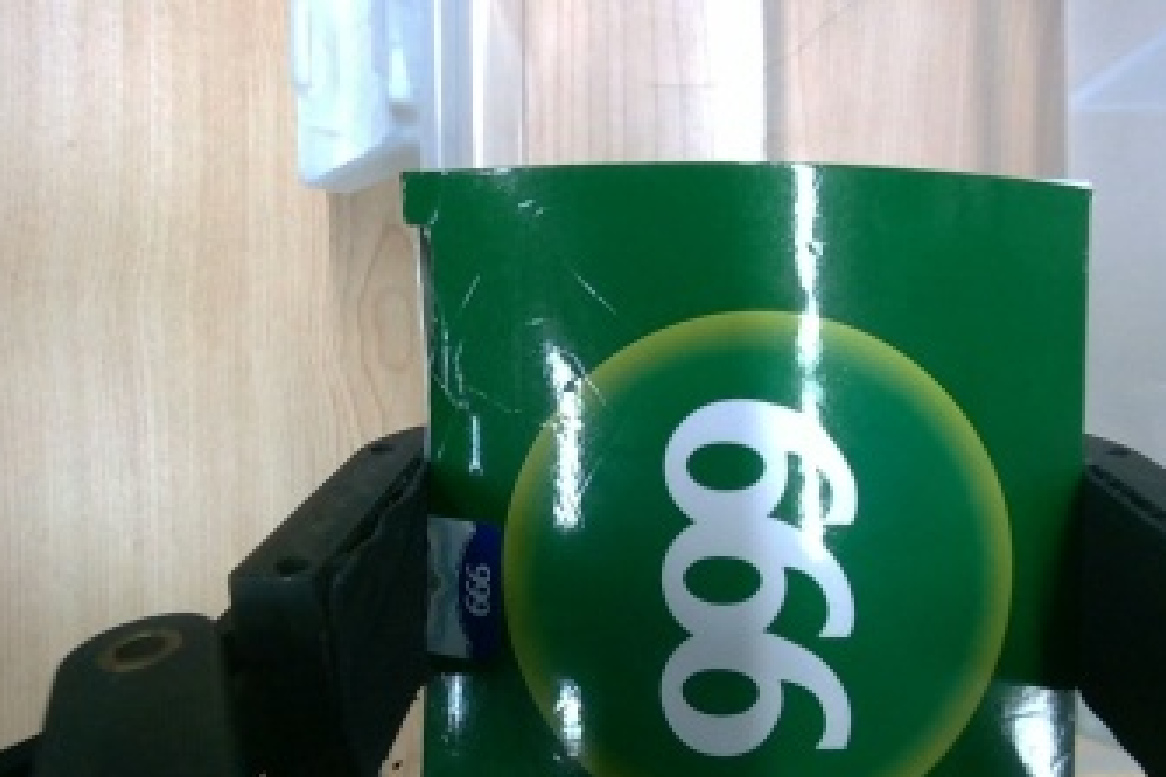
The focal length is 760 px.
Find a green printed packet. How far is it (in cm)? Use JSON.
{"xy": [758, 348], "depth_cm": 7.5}
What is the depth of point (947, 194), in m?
0.07
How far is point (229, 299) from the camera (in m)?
0.23
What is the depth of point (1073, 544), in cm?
8.3
